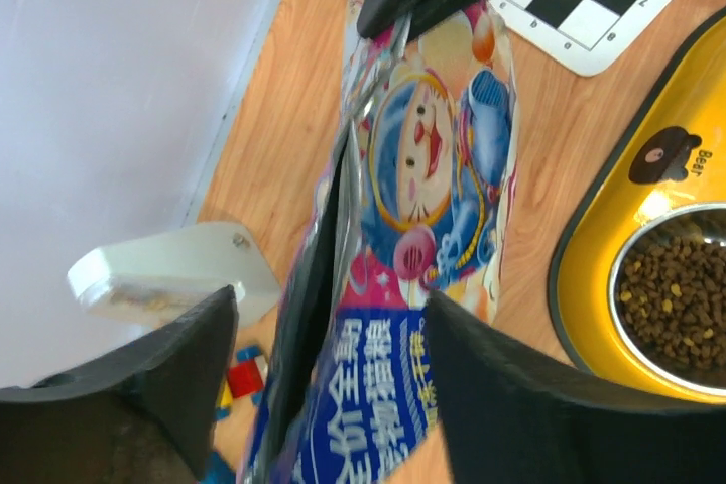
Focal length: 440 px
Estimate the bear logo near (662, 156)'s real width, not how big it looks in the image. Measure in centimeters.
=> My estimate is 3.5 centimeters.
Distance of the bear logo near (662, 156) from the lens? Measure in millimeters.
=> Roughly 336 millimeters.
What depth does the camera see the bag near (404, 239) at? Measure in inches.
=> About 9.2 inches.
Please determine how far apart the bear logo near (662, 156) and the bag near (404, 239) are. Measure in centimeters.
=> I get 25.0 centimeters.
